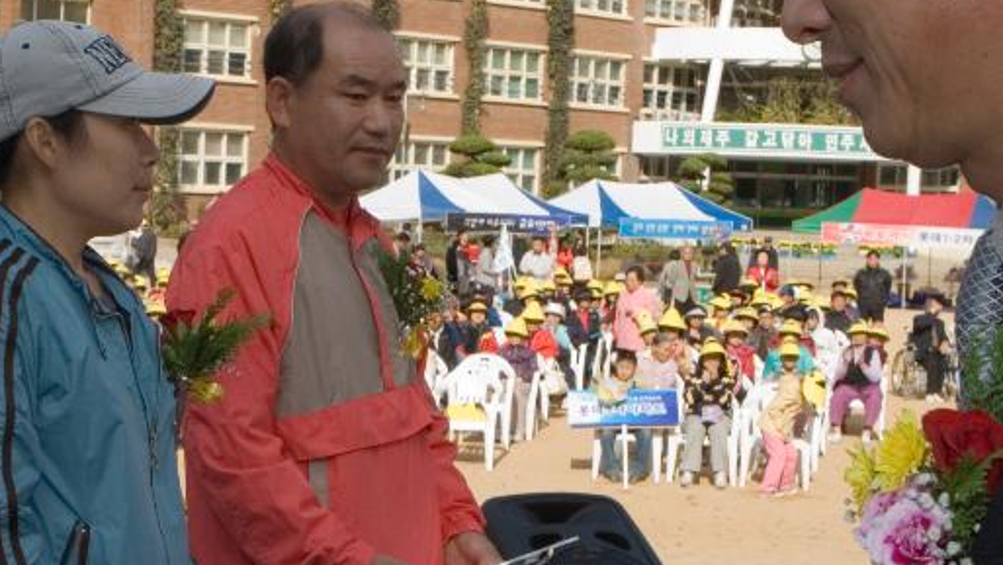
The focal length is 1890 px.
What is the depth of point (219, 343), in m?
3.576
